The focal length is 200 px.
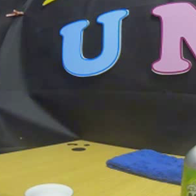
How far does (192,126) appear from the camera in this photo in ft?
1.706

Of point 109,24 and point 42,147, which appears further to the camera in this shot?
point 42,147

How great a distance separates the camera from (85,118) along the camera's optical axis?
0.802m

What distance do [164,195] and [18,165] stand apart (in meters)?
0.505

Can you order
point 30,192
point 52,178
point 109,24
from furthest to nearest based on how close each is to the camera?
1. point 109,24
2. point 52,178
3. point 30,192

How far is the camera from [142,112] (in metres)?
0.628

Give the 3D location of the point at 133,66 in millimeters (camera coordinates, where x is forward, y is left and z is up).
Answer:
(620, -105, 114)

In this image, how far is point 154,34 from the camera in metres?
0.557

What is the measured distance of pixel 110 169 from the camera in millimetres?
518

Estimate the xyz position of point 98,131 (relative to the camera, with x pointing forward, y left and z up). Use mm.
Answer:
(778, 1, -150)

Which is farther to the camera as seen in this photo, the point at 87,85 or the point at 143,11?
the point at 87,85

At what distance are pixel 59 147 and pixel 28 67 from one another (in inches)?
16.38

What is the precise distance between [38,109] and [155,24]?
0.604 metres

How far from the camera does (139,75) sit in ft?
2.000

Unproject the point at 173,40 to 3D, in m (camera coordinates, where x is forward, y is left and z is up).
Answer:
(0.521, -0.199, 0.197)

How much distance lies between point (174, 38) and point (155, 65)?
109mm

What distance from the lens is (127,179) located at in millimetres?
436

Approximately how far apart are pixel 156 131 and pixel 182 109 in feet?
0.409

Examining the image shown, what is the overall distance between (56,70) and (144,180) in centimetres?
59.2

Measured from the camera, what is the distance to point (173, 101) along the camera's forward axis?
550 millimetres

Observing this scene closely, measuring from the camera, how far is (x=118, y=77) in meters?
0.666

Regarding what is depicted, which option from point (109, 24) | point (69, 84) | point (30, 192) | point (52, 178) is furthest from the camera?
point (69, 84)
